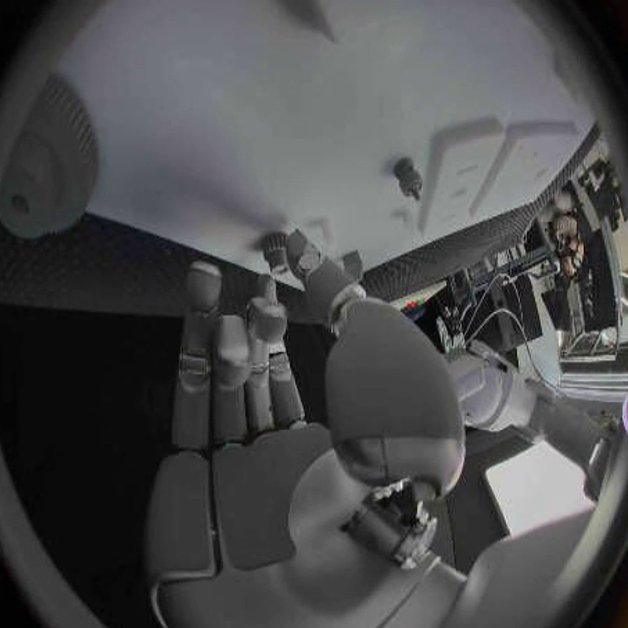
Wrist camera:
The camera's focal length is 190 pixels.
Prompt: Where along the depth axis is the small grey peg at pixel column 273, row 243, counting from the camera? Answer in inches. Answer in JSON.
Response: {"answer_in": 4.8}

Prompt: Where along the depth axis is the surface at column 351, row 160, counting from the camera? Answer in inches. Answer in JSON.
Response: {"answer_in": 3.4}

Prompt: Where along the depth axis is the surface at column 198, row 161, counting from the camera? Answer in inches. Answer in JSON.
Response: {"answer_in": 2.4}

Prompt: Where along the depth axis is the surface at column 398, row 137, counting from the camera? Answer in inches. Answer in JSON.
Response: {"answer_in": 3.0}

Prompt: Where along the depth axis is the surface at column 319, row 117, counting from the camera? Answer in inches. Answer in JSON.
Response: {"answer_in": 2.4}

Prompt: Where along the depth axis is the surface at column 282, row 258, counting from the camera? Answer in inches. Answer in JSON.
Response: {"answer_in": 4.9}

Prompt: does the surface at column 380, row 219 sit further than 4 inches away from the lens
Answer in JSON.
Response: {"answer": true}

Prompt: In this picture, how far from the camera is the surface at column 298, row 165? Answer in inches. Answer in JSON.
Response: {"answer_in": 3.2}

